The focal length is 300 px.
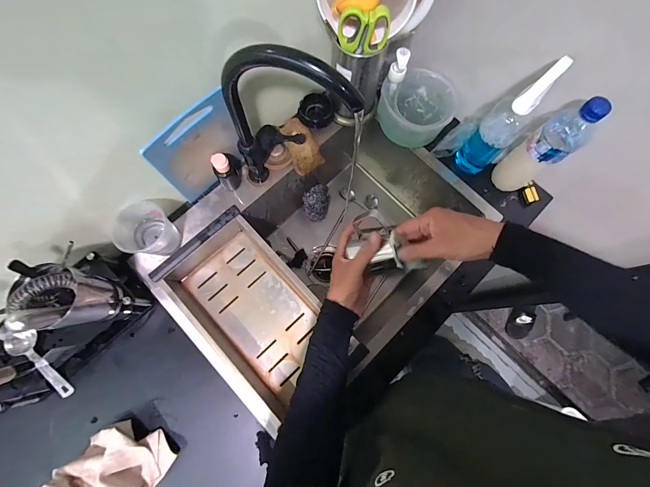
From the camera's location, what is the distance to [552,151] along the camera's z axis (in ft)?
1.615

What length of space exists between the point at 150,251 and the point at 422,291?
0.493 meters

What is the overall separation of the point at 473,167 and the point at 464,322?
106.8 cm

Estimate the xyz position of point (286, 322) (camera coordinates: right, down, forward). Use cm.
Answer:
(-7.6, 15.8, 60.4)

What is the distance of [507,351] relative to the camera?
149.4 cm

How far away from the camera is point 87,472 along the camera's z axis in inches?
17.72

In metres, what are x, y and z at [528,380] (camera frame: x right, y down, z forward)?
(0.978, 0.658, 1.454)

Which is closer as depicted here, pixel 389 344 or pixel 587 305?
pixel 587 305

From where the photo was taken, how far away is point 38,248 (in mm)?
443

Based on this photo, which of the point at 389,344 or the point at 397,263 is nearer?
the point at 397,263

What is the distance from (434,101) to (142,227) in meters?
0.633

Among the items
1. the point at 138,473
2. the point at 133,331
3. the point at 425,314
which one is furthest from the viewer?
the point at 425,314

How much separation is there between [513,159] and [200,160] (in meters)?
0.596

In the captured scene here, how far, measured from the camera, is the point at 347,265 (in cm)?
44.7

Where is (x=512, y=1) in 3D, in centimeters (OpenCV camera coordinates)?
(32.5, -42.0, 52.6)

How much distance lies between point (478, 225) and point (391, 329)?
10.45 inches

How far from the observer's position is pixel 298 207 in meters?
0.811

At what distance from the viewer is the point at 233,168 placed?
570mm

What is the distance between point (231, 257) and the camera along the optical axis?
63.6 centimetres

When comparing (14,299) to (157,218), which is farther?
(157,218)

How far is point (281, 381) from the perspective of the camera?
575 mm

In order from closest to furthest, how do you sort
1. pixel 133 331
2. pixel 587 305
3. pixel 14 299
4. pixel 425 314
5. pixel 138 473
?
1. pixel 587 305
2. pixel 14 299
3. pixel 138 473
4. pixel 133 331
5. pixel 425 314

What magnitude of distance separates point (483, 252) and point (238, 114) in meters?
0.383
